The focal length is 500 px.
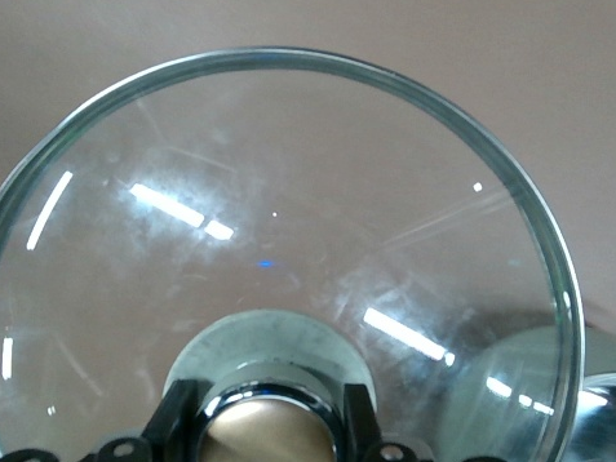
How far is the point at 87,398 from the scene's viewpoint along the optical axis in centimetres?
23.7

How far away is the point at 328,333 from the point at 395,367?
0.236 ft

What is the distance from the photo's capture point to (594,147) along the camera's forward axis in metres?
0.509

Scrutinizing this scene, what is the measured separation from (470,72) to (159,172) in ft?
1.238

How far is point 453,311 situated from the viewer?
38.0cm

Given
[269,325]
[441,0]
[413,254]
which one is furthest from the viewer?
[441,0]

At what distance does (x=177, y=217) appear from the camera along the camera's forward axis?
0.246m

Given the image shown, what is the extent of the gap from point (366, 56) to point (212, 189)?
0.310m

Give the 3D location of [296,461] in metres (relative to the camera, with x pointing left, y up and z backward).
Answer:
(0.003, -0.065, -0.140)

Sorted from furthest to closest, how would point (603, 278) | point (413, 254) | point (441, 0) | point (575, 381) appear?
point (603, 278), point (441, 0), point (413, 254), point (575, 381)

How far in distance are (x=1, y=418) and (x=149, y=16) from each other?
0.409 metres

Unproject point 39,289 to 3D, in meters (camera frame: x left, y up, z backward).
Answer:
(0.122, -0.027, -0.224)

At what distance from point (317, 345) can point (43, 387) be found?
0.442 feet

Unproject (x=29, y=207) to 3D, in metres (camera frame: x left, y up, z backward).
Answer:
(0.118, 0.010, -0.209)

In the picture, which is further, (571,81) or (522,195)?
(571,81)

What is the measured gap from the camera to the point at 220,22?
0.496 m

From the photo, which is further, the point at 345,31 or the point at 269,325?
the point at 345,31

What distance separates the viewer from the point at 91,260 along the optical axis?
0.763 feet

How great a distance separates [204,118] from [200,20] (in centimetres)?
31.4

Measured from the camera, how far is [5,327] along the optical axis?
21.8cm

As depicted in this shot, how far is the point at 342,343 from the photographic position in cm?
19.8

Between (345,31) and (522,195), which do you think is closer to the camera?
(522,195)

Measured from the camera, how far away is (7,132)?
512 millimetres
